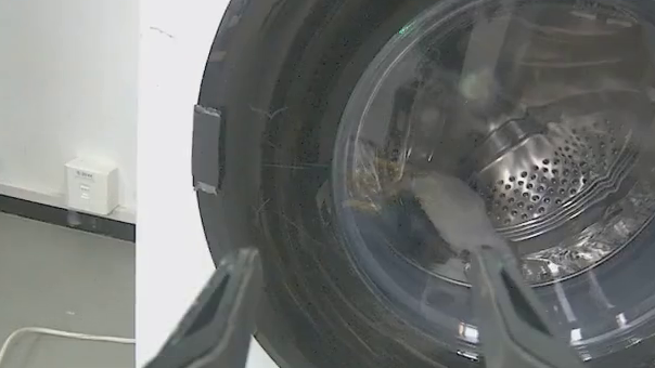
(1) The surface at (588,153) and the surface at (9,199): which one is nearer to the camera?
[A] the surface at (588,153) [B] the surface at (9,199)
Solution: [A]
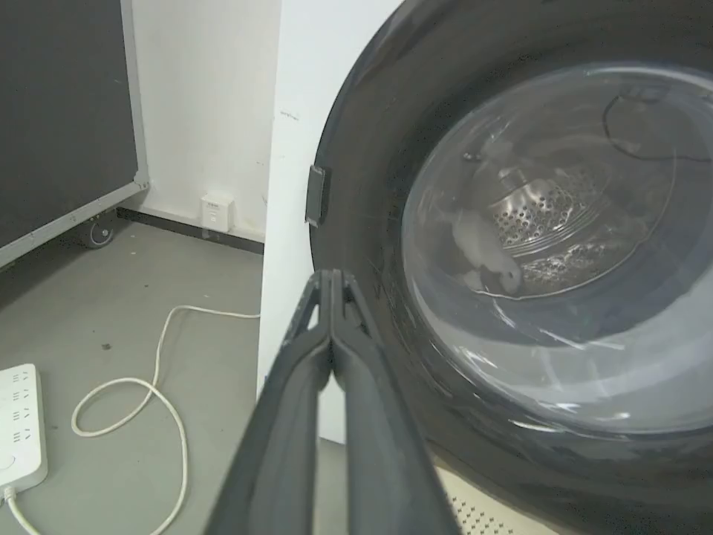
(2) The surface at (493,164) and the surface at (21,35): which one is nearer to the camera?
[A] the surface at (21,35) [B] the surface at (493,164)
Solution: [B]
